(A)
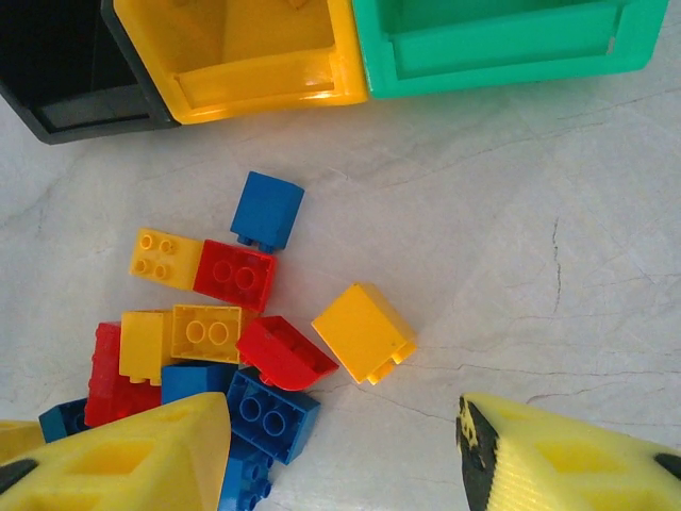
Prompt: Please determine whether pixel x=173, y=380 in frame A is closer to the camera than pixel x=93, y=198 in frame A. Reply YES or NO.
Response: YES

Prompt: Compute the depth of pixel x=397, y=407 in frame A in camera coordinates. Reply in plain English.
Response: Estimated at 22.4 centimetres.

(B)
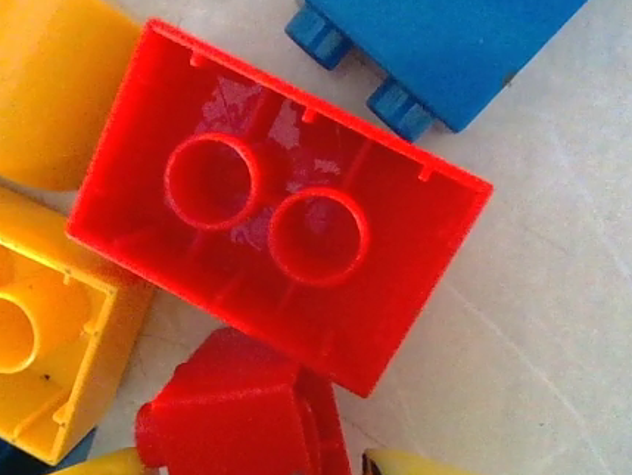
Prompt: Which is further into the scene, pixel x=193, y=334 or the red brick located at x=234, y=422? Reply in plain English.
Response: It's pixel x=193, y=334.

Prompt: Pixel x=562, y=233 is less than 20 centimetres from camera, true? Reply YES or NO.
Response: YES

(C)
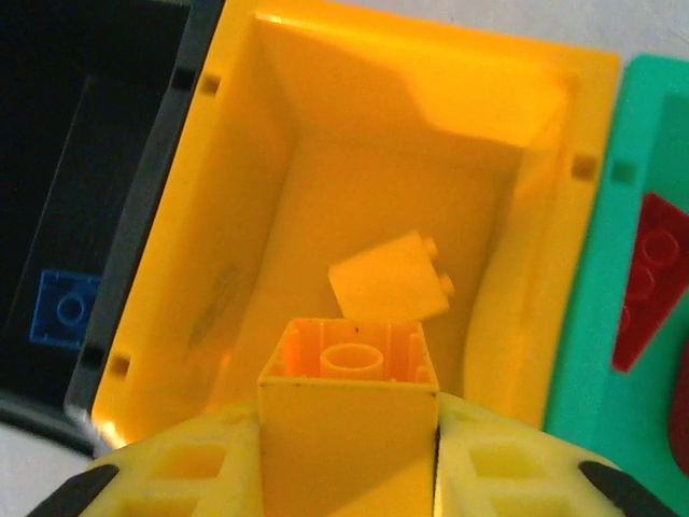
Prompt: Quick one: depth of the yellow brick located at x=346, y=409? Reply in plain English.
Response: It's roughly 7.1 centimetres from the lens.

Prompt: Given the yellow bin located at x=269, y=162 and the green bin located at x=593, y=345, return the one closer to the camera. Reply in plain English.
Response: the green bin

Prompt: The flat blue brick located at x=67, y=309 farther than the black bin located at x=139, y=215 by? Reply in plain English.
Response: Depth difference is 6.0 centimetres.

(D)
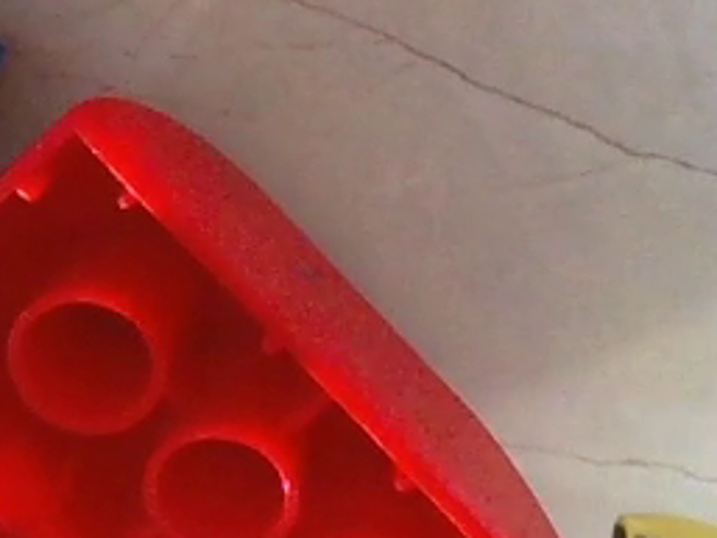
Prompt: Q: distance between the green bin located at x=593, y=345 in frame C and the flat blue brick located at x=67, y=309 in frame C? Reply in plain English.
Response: It comes to 20.5 centimetres.

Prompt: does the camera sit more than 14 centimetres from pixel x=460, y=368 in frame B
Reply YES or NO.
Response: NO

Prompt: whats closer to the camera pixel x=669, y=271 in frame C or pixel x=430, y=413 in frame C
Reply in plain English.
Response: The closer one is pixel x=430, y=413 in frame C.

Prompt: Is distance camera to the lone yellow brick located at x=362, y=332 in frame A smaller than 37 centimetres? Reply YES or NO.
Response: YES

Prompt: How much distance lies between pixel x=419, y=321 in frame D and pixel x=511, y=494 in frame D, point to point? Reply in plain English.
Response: Approximately 1.8 centimetres.

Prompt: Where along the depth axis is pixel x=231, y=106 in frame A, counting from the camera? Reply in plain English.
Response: It's 23.8 centimetres away.

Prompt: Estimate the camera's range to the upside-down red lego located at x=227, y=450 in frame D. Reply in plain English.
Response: About 10.0 centimetres.

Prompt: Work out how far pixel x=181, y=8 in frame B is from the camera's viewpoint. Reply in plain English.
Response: It's roughly 9.4 centimetres from the lens.

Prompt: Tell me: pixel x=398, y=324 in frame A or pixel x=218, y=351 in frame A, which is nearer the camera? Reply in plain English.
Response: Pixel x=398, y=324 in frame A sits closer.

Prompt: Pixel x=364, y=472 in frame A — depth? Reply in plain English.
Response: About 22.7 centimetres.

